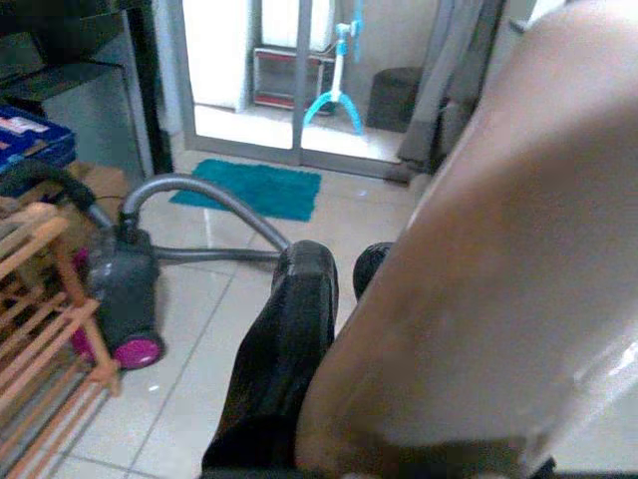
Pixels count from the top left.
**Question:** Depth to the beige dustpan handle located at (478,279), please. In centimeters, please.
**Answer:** Roughly 6.1 cm.

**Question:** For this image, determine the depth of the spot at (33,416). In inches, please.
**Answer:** It's about 29.5 in away.

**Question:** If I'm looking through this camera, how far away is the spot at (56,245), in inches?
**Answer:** 23.2 in.

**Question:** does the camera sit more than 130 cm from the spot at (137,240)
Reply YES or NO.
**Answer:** NO

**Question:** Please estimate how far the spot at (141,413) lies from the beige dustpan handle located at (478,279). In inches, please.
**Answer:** They're about 35.9 in apart.

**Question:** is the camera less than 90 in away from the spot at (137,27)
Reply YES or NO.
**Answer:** YES

